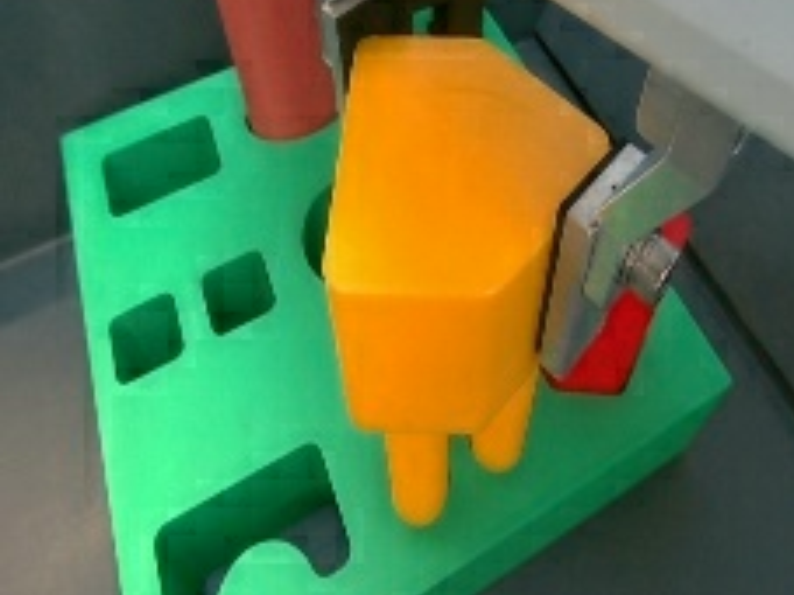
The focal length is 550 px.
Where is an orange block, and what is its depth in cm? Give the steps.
Position in the image: (456, 169)
Edges: (326, 259), (539, 298)
Size in the image = sqrt((539 - 326)**2 + (298 - 259)**2) = 217 px
Physical size ~ 4.8 cm
Depth = focal length * physical size / size in the image = 550 * 4.8 / 217 = 12.2 cm
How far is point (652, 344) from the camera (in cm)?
22.4
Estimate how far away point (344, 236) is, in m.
0.11
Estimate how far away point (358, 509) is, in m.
0.19
